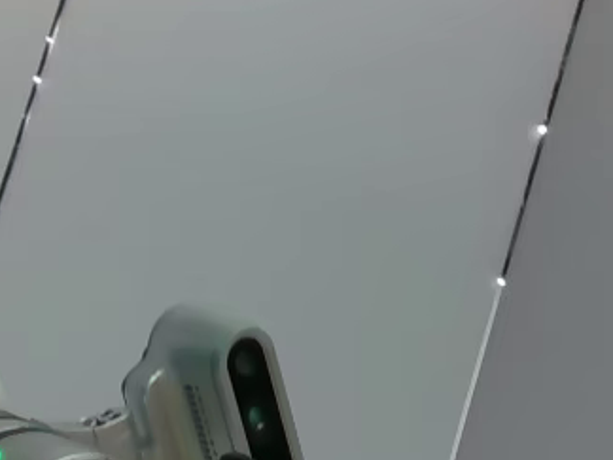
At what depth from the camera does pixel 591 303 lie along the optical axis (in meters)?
0.86

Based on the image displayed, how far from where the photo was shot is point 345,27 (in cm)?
93.2

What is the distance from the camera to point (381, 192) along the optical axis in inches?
36.91

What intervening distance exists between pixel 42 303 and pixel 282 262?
19.1 centimetres

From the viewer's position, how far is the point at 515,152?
985mm

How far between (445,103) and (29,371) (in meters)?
0.40

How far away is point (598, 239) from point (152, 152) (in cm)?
34.5

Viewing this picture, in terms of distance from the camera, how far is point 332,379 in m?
0.91

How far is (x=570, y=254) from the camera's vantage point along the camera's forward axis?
90.8cm

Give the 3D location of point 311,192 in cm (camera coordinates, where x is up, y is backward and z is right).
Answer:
(3.0, -91.5, 0.4)

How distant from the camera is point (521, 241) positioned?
38.34 inches

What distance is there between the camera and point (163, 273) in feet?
2.85

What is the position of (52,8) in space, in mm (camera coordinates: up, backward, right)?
(163, -851, -188)

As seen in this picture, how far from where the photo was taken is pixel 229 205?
0.89 meters

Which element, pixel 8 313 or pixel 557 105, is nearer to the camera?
pixel 8 313

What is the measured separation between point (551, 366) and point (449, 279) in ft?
0.40

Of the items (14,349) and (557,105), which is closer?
(14,349)

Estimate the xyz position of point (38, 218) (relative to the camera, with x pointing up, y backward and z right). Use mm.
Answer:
(9, -837, -197)

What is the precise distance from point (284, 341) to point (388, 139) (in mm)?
187

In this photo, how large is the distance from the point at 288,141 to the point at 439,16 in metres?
0.17
